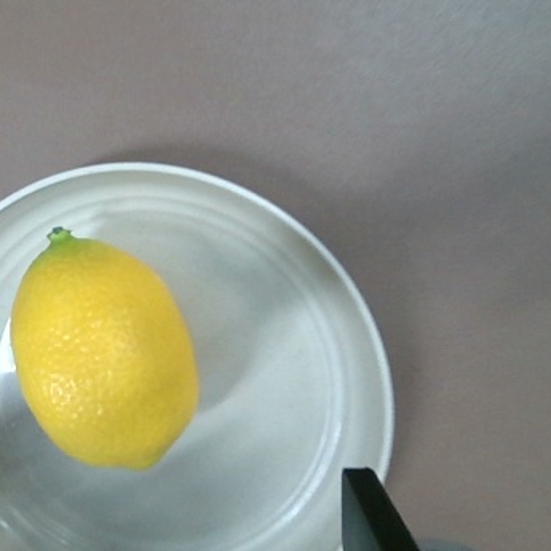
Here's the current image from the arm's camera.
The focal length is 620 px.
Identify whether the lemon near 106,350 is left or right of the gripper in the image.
Left
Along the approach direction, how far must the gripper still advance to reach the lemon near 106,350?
4.6 centimeters
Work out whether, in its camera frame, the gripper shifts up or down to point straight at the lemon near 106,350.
Up
